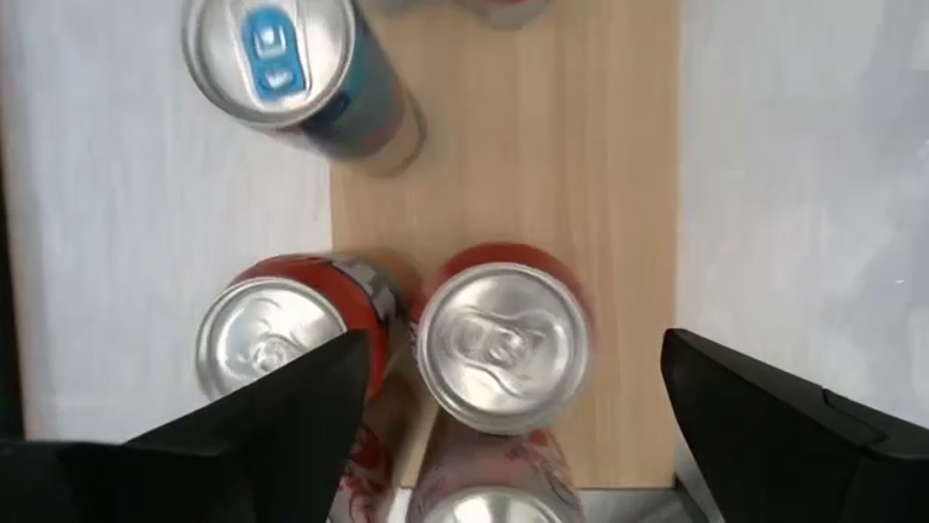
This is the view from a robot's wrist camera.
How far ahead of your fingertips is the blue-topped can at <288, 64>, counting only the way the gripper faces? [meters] It's 0.046 meters.
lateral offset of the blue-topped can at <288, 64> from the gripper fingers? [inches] That's 2.4 inches to the left.
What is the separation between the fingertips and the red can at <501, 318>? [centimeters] Something like 3.7 centimeters.
